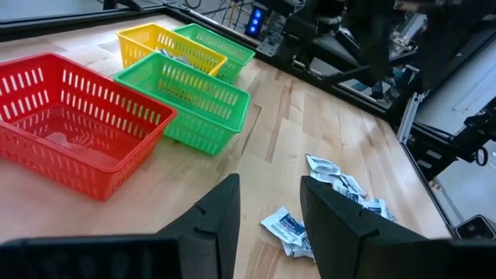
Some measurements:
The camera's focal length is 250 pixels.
Query: Looking at the white printed packet seen at x=280, y=223, how wide is it (cm)? Leave out the unit.
Result: 4.5
Query: Tell me how far it is between the yellow bin seen at x=147, y=38 and the green bin seen at x=211, y=103. [cm] Leave out the unit.
Result: 19.8
Query: Which is farther away in this picture, the yellow bin seen at x=147, y=38 or the white printed packet seen at x=280, y=223?
Result: yellow bin
